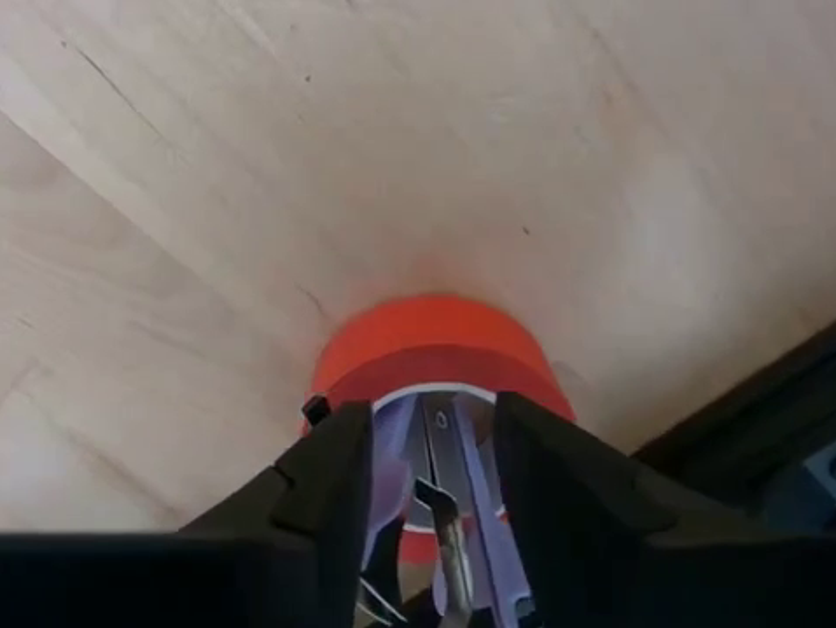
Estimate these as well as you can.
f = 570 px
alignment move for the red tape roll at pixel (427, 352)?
0.00 m to the left, 0.01 m up
